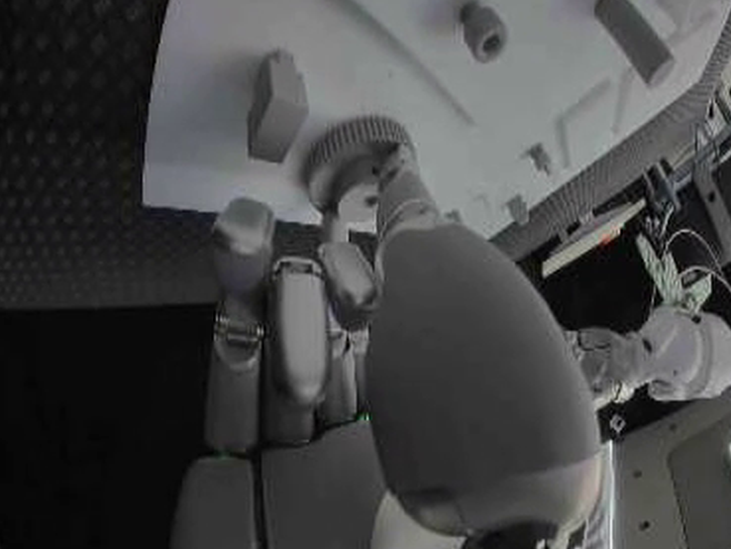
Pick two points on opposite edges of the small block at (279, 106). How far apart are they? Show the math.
Actual span: about 3.1 cm
Endpoints: (268, 162), (290, 53)
Span in the image = sqrt((290 - 268)^2 + (162 - 53)^2) = 111 px
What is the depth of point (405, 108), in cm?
11.9
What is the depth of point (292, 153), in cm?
11.5
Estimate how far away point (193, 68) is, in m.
0.064
